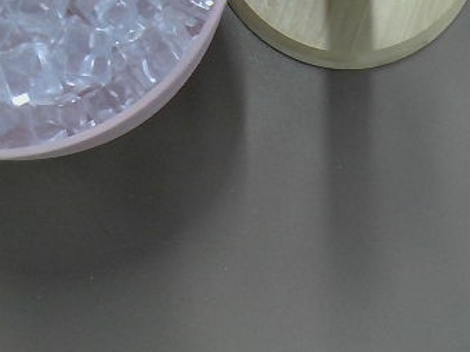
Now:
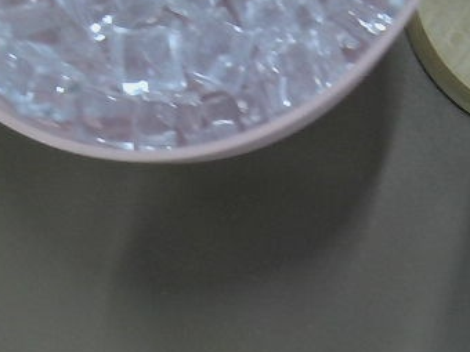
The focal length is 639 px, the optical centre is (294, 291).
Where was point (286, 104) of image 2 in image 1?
[153, 80]
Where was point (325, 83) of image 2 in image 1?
[180, 55]
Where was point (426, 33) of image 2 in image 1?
[247, 3]
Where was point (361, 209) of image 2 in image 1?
[237, 160]
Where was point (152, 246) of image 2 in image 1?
[67, 241]
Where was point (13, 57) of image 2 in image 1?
out of view
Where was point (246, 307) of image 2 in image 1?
[165, 268]
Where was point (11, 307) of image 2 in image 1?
out of view
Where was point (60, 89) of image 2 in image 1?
out of view
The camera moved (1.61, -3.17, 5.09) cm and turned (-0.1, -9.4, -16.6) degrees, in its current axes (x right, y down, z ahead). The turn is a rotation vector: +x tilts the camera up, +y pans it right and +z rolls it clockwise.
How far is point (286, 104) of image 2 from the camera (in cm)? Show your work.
In image 1: (153, 80)
Lens distortion: small
Without the rotation = (153, 80) rotated by (0.1, 9.4, 16.6) degrees = (323, 66)
Parallax in y = 66 − 104 = -38 px
Pixels from centre = 66 − 291 = -225 px
Depth = (focal length × move down − pixels from centre × move ahead) ÷ parallax = (639 × (-3.17) − (-225) × 5.09) ÷ (-38) = (-2025.63 − (-1145.25)) ÷ (-38) = -880.38 ÷ (-38) = 23.2 cm
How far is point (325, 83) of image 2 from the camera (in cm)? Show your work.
In image 1: (180, 55)
Lens distortion: small
Without the rotation = (180, 55) rotated by (0.1, 9.4, 16.6) degrees = (356, 48)
Parallax in y = 48 − 83 = -35 px
Pixels from centre = 48 − 291 = -243 px
Depth = (focal length × move down − pixels from centre × move ahead) ÷ parallax = (639 × (-3.17) − (-243) × 5.09) ÷ (-35) = (-2025.63 − (-1236.87)) ÷ (-35) = -788.76 ÷ (-35) = 22.5 cm
